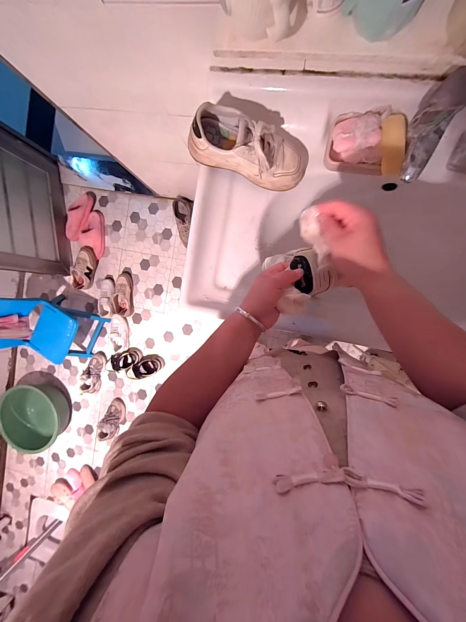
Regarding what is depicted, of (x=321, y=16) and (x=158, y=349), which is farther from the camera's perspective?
(x=158, y=349)

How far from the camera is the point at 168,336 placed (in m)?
1.372

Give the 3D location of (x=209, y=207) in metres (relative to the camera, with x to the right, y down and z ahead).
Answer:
(-0.052, -0.227, 0.550)

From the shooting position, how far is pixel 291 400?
233 millimetres

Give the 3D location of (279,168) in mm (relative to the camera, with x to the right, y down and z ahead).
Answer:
(92, -283, 495)

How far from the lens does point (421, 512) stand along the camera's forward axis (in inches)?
5.68

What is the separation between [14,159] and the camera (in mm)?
1178

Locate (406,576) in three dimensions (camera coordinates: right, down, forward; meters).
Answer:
(0.089, 0.135, 0.128)

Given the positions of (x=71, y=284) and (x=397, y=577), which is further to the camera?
(x=71, y=284)

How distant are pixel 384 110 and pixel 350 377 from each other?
503 mm

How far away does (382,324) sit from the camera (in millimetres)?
315

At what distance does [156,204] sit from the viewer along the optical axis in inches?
52.72

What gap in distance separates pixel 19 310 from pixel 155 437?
130.7 cm

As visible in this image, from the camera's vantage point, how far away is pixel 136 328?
4.580 ft

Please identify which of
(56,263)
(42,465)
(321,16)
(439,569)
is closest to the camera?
(439,569)

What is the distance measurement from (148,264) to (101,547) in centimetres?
134.2

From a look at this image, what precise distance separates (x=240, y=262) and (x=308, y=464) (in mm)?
458

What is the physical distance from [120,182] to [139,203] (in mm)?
164

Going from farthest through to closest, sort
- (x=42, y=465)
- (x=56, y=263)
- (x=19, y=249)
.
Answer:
(x=42, y=465)
(x=56, y=263)
(x=19, y=249)

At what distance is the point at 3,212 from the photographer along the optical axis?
1113 mm

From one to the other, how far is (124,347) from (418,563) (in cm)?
144.2

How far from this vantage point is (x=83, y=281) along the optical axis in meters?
1.379

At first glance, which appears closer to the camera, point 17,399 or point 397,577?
point 397,577
